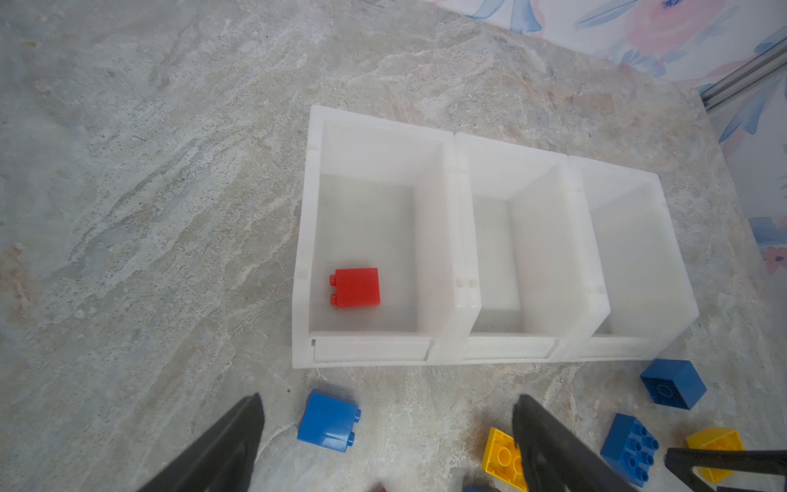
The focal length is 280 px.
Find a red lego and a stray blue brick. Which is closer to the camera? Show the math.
Red lego: pixel (356, 282), depth ≈ 24.2 cm
Stray blue brick: pixel (629, 448), depth ≈ 26.7 cm
Comparison: 24.2 < 26.7
Closer: red lego
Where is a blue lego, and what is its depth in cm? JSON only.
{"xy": [670, 378], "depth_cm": 29.2}
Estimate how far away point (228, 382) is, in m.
0.214
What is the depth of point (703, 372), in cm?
33.4
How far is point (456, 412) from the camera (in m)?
0.250
